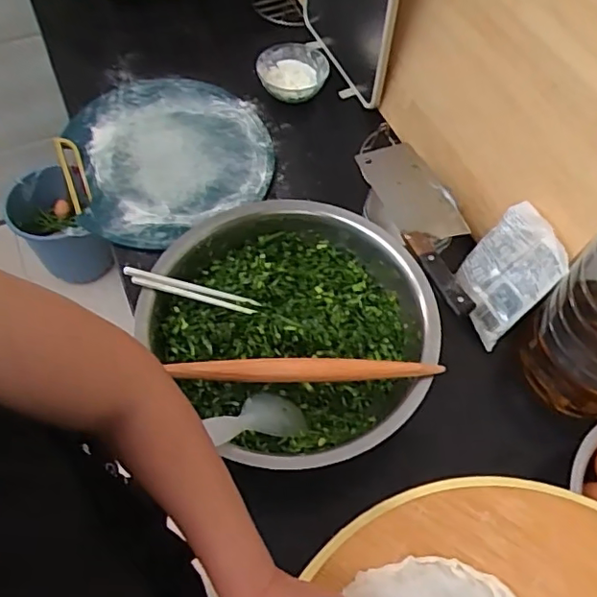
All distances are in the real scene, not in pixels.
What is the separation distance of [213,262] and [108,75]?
0.474m

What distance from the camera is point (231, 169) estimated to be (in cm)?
90.6

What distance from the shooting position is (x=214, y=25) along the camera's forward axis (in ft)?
3.673

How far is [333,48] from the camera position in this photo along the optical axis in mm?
1080

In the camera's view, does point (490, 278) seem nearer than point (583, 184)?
No

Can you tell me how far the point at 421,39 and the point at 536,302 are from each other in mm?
447

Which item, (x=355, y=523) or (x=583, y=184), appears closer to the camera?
(x=355, y=523)

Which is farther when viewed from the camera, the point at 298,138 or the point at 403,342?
the point at 298,138

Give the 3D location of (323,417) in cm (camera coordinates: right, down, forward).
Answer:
(3.0, 14.1, 68.3)

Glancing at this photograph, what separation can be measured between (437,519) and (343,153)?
0.598 meters

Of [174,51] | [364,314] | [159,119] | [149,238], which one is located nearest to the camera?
[364,314]

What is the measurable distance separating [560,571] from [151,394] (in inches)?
16.02

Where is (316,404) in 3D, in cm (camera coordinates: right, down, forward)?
(2.2, 12.9, 70.3)

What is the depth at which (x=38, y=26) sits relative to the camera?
1.164m

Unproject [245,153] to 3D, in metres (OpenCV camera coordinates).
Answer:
(-0.083, -0.228, 0.910)

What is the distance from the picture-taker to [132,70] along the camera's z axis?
40.56 inches

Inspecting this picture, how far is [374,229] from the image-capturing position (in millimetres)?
743

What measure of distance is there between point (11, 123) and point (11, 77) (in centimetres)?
11.7

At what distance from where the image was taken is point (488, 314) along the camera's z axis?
2.461ft

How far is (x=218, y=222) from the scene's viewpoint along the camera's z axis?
2.432ft

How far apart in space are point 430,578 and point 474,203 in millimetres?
539

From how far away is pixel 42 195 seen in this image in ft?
4.888

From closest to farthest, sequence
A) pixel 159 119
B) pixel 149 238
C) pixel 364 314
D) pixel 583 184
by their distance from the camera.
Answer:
pixel 583 184
pixel 364 314
pixel 149 238
pixel 159 119
